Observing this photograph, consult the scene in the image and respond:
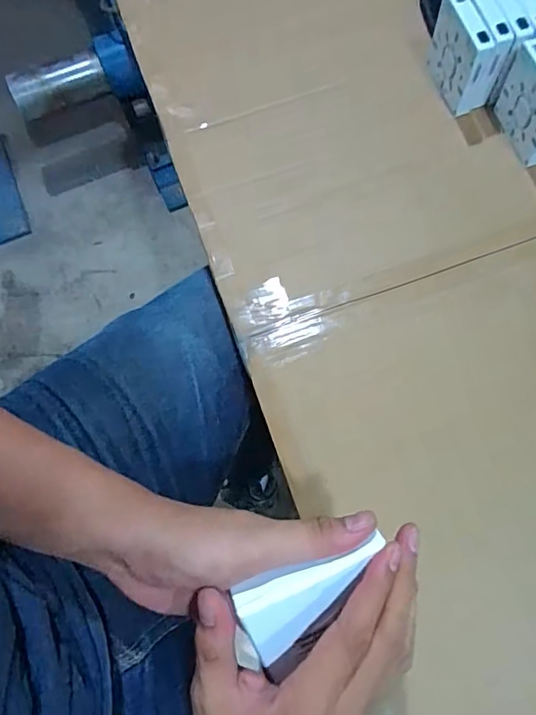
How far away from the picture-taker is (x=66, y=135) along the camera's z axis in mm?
1573

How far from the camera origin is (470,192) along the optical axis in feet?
1.80

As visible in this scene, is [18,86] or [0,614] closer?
[0,614]

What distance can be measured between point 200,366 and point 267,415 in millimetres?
86

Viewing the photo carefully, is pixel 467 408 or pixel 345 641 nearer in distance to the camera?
pixel 345 641

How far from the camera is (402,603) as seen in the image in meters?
0.26

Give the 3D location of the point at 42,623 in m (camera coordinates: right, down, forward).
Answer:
(-0.141, 0.167, 0.317)

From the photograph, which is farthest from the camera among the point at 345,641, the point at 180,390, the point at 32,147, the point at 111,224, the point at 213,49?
the point at 32,147

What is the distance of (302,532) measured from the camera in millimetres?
257

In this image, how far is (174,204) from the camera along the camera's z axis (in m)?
1.46

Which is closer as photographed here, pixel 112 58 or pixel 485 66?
pixel 485 66

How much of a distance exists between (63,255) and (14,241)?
15.9 centimetres

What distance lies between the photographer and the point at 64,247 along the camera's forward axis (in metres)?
1.45

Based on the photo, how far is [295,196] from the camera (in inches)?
22.44

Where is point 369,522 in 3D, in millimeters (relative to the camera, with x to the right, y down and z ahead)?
(54, 88, 262)

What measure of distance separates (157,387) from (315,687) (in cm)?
28.9

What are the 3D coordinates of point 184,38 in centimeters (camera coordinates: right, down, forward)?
(-11.5, -44.4, 71.7)

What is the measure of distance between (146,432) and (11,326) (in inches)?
44.82

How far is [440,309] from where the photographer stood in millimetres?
529

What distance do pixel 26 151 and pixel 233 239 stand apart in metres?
1.35

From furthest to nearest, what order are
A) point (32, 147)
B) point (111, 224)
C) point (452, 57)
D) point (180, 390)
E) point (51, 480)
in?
point (32, 147), point (111, 224), point (452, 57), point (180, 390), point (51, 480)

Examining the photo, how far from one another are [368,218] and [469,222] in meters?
0.11

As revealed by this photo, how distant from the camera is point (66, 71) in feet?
4.20
